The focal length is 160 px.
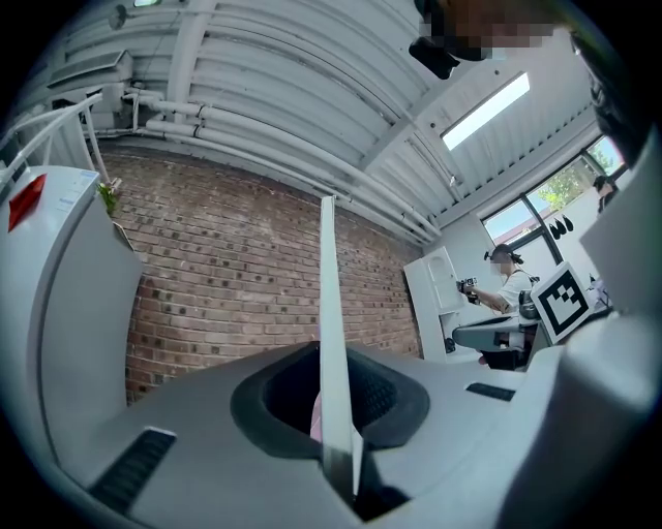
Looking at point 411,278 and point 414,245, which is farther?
point 414,245

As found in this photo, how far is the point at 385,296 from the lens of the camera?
4.954ft

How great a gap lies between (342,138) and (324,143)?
193 mm

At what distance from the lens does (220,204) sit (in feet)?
3.041

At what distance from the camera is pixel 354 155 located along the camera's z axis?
59.29 inches

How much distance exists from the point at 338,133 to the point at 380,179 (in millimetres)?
770

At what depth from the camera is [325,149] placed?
1.410 meters

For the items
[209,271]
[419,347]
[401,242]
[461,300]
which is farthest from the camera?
[401,242]

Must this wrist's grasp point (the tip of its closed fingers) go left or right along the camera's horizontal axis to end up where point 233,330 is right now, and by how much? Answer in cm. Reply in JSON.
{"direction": "left", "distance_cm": 50.4}

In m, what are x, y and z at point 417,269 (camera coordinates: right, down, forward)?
(1.026, 0.057, 1.675)

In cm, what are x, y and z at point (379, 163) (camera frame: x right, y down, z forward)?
(52.0, -105.0, 142.2)

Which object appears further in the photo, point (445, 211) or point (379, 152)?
point (445, 211)

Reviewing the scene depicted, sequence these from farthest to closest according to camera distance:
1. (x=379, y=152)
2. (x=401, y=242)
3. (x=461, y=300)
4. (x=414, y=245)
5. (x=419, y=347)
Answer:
(x=414, y=245) → (x=401, y=242) → (x=419, y=347) → (x=379, y=152) → (x=461, y=300)

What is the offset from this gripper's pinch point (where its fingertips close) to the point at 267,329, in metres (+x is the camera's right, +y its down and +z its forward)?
(-0.352, 0.309, 0.693)

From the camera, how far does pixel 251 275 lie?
878mm

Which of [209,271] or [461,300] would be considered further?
[461,300]

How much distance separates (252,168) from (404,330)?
2173 mm

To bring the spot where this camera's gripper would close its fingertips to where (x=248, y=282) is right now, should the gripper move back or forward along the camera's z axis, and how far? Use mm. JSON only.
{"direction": "forward", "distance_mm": 740}

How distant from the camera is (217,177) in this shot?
0.983 m

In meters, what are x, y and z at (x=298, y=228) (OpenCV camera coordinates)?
(-0.247, -0.287, 1.230)

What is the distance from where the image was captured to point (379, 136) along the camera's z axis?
1316 millimetres

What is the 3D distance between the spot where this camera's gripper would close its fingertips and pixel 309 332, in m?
0.915

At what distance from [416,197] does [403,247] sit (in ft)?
2.627

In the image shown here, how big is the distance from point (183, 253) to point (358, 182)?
5.379ft

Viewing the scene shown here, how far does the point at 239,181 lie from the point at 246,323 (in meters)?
1.094

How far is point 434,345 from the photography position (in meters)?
1.331

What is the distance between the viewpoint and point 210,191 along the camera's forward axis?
0.909 metres
